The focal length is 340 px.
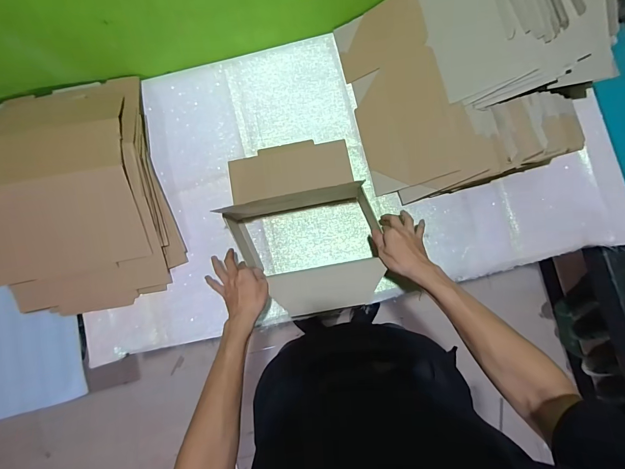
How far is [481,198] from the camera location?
2.457 feet

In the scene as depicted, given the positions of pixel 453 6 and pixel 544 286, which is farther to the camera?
pixel 544 286

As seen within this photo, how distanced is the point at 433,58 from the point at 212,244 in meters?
0.610

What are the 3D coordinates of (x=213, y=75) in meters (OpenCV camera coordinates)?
(-0.239, -0.383, 0.814)

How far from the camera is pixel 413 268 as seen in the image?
55.9 centimetres

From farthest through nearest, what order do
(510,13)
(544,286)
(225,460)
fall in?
(544,286), (510,13), (225,460)

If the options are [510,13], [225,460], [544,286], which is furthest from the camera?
[544,286]

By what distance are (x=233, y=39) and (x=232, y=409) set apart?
0.753 metres

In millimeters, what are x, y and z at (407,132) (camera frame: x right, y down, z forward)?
(204, -219, 722)

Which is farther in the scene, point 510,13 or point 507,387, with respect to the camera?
point 510,13

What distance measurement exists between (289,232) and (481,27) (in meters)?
0.555

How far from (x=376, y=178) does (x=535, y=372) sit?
473 mm

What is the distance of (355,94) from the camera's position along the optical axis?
30.45 inches

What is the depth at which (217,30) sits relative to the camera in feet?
2.418

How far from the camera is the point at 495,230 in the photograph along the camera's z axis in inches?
29.20

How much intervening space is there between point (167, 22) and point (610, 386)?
66.00 inches

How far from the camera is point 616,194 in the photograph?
27.91 inches

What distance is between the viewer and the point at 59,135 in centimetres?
75.0

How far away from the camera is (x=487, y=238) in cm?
74.3

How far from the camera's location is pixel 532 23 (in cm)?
61.3

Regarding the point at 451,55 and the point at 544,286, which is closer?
the point at 451,55

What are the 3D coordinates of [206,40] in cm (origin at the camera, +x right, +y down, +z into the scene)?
(-23.7, -43.5, 75.9)

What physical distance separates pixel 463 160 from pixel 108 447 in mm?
1919
